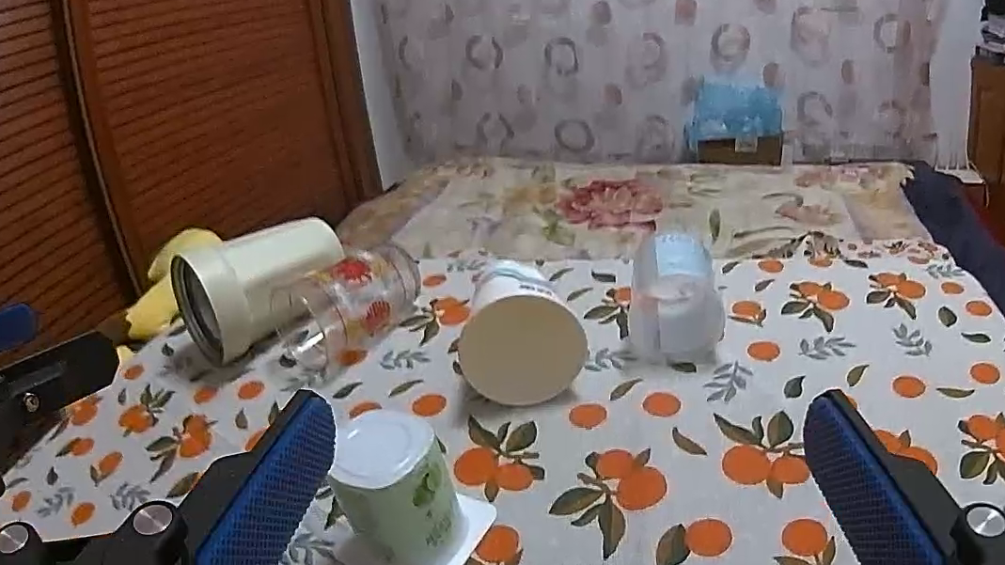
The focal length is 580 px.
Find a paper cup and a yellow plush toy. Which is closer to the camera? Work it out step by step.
Paper cup: pixel (522, 351), depth ≈ 31.8 cm
Yellow plush toy: pixel (156, 308), depth ≈ 59.3 cm
Compare the depths: 31.8 < 59.3
Closer: paper cup
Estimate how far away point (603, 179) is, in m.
1.523
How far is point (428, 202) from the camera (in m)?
1.380
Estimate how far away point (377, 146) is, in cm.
246.4
